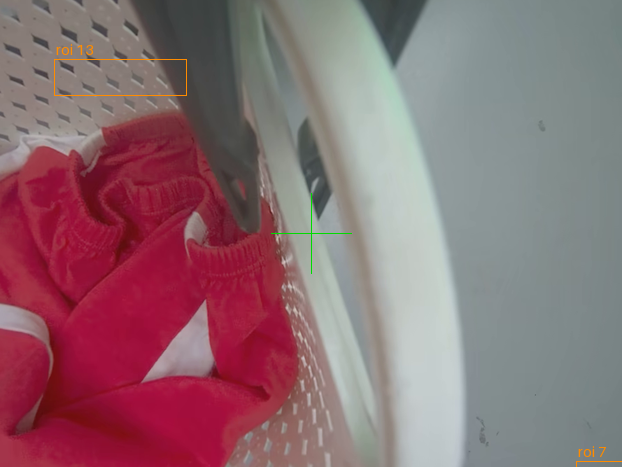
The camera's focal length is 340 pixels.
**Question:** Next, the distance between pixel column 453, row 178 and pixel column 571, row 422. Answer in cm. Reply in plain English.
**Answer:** It comes to 38.3 cm.

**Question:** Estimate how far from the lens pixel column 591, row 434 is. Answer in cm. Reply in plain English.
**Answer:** That's 50.2 cm.

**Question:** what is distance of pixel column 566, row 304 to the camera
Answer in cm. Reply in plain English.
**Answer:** That's 50.1 cm.

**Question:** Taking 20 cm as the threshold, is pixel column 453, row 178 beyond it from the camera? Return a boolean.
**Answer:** True

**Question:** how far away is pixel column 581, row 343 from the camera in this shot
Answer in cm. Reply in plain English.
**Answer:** 50.3 cm from the camera.

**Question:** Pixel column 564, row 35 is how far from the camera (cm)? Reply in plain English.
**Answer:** 49.5 cm.

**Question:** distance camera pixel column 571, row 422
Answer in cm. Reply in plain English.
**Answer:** Around 49.9 cm.

